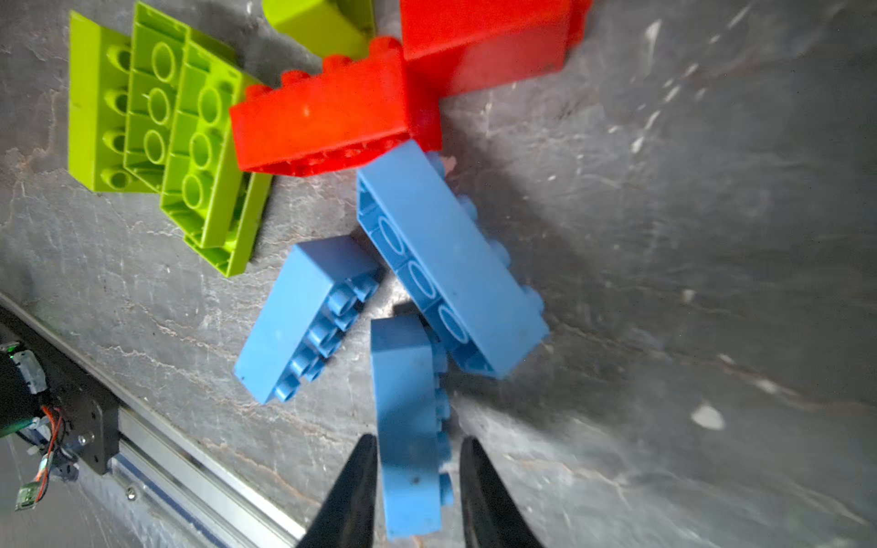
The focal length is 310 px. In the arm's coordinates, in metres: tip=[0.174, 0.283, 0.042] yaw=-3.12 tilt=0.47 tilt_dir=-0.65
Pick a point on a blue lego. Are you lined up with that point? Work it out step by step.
Blue lego: at (309, 313)
Going straight down, the gripper lands at: (428, 447)
Offset right in the picture ≈ -0.043 m
Offset up in the picture ≈ 0.036 m
Picture right, in the arm's axes = (cos(yaw), sin(yaw)) = (cos(-3.12), sin(-3.12)) = (-1.000, -0.022)
Picture up, in the arm's axes = (-sin(yaw), cos(yaw)) = (0.022, -1.000)
Move = offset right · picture right + offset up · picture up = -0.043 · (-1.000, -0.022) + 0.036 · (0.022, -1.000) = (0.044, -0.035) m
New position = tip + move = (0.174, 0.283) + (0.044, -0.035) = (0.218, 0.248) m
Length of the move = √(0.044² + (-0.035)²) = 0.056 m
Lined up (within 0.02 m)? 0.056 ≥ 0.02, so no
